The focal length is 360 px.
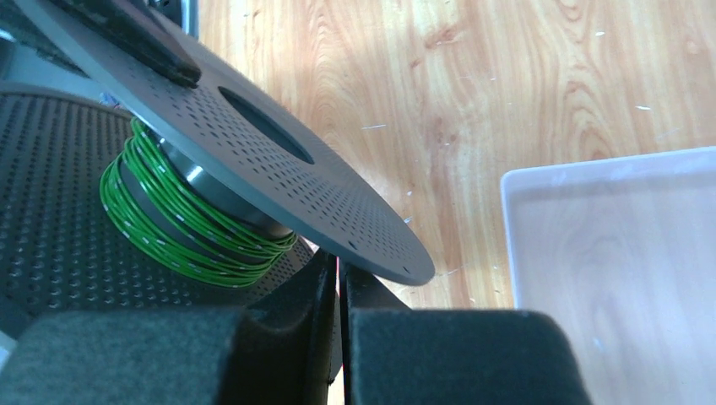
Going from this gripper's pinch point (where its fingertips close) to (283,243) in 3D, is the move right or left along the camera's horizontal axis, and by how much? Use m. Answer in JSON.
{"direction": "left", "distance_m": 0.026}

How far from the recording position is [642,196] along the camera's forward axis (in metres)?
0.241

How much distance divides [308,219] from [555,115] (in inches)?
10.01

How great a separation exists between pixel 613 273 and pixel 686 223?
2.07 inches

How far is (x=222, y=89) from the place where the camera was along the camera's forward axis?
13.0 cm

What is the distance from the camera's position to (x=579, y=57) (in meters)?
0.270

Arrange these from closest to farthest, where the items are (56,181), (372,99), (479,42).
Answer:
1. (56,181)
2. (479,42)
3. (372,99)

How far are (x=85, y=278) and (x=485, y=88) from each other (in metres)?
0.289

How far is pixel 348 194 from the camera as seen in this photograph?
142 mm

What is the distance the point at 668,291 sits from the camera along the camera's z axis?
0.230m

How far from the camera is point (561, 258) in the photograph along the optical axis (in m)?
0.257

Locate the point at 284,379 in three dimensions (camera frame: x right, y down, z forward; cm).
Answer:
(-1.0, 2.6, 5.3)

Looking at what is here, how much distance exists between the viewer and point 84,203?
0.420 feet

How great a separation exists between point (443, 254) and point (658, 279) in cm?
13.8

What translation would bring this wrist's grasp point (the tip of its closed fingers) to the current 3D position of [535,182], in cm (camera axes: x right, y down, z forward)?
(13.1, -3.2, 10.1)

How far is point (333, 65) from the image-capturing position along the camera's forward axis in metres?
0.359

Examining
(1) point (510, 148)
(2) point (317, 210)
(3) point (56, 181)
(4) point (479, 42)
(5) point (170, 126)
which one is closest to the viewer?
(5) point (170, 126)

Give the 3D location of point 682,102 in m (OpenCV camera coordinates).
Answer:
(0.220, -0.066, 0.241)

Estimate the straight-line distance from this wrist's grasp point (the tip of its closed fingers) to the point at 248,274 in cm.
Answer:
4.1

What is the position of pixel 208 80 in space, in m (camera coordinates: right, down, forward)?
(-0.050, -0.041, 0.124)

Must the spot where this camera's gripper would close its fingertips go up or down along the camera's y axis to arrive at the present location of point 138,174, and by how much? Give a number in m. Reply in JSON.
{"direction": "up", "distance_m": 0.029}

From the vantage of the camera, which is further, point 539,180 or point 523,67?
point 523,67

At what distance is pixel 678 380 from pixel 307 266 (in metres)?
0.256

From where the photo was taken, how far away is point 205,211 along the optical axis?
129 millimetres

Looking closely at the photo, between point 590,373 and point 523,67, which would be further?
point 523,67

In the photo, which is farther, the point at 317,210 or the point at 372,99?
the point at 372,99

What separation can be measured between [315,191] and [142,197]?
6.7cm
